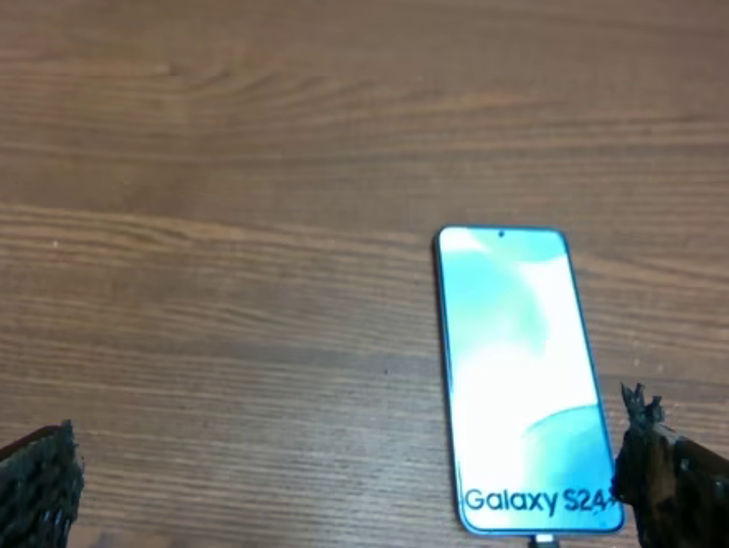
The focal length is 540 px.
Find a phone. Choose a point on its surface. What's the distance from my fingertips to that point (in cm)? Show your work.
Where the fingertips would meet: pixel (331, 458), depth ≈ 9.5 cm
Phone: pixel (530, 439), depth ≈ 25.6 cm
Forward = object depth - fingertip depth = 25.6 - 9.5 = 16.1 cm
Right of the fingertips ≈ 9.4 cm
Down from the fingertips ≈ 4.8 cm
Total distance = √(forward² + right² + down²) = √(16.1² + 9.4² + 4.8²) = 19.3 cm
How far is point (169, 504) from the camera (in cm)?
23.9
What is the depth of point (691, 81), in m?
0.382
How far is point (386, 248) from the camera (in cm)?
30.4
